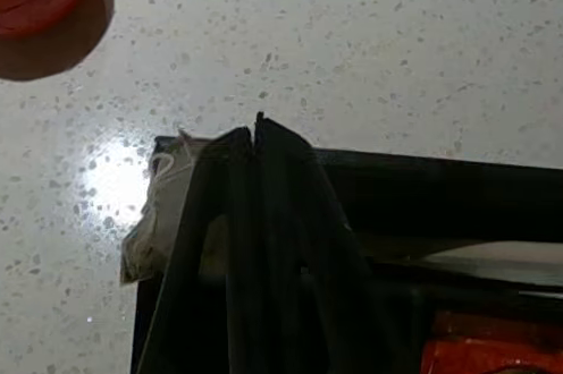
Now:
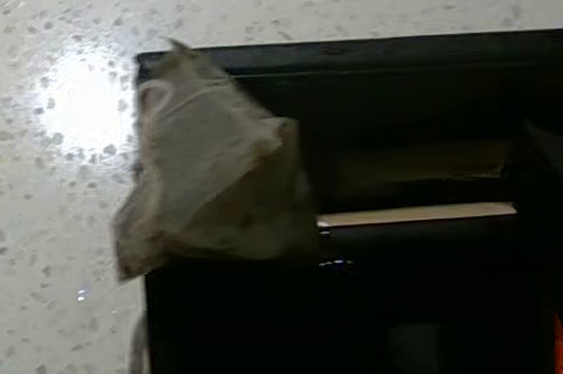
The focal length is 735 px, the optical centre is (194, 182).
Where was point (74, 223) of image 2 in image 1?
[95, 258]
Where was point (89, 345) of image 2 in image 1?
[91, 353]
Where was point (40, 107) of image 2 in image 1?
[83, 166]
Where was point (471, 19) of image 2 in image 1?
[422, 147]
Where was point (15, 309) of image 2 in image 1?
[39, 318]
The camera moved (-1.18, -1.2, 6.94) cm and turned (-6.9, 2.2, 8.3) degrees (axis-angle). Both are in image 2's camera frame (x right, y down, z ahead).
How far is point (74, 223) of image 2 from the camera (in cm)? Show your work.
Match in image 1: (95, 258)
Lens distortion: small
With the camera's turn undone = (95, 258) rotated by (6.9, -2.2, -8.3) degrees = (73, 185)
Shift in y = 185 - 223 = -38 px
Pixels from centre = 185 - 182 = 3 px
Depth = (focal length * move down - pixels from centre * move ahead) / shift = (735 * (-1.2) - 3 * 6.94) / (-38) = (-882 - 20.82) / (-38) = -902.82 / (-38) = 23.8 cm
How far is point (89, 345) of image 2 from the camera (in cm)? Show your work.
Match in image 1: (91, 353)
Lens distortion: small
With the camera's turn undone = (91, 353) rotated by (6.9, -2.2, -8.3) degrees = (84, 278)
Shift in y = 278 - 345 = -67 px
Pixels from centre = 278 - 182 = 96 px
Depth = (focal length * move down - pixels from centre * move ahead) / shift = (735 * (-1.2) - 96 * 6.94) / (-67) = (-882 - 666.24) / (-67) = -1548.24 / (-67) = 23.1 cm
